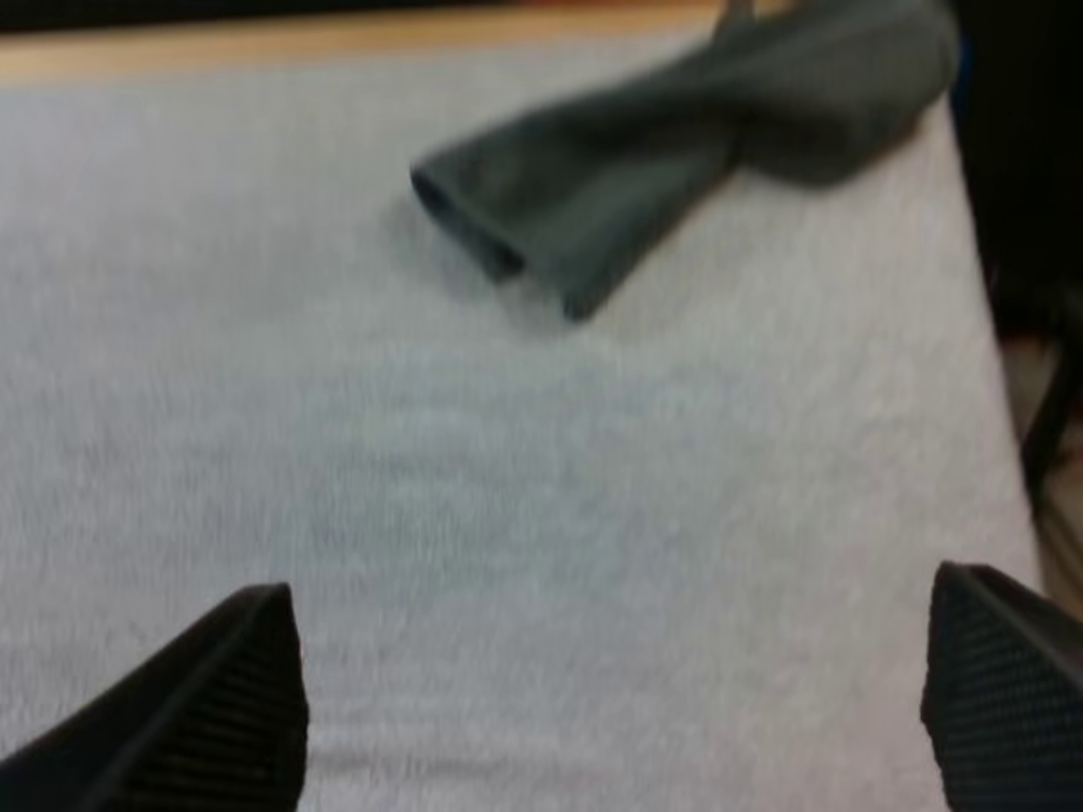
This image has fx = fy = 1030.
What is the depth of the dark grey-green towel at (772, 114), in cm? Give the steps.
True span ≈ 29.0 cm
Opposite edges: (470, 253), (955, 31)
Apparent span = √((955 − 470)² + (253 − 31)²) = 533 px
Distance from the camera = focal length × true span ÷ apparent span = 1030 × 29.0 ÷ 533 = 56.0 cm
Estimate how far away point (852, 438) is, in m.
0.49
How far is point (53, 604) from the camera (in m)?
0.49
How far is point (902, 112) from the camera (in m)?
0.56
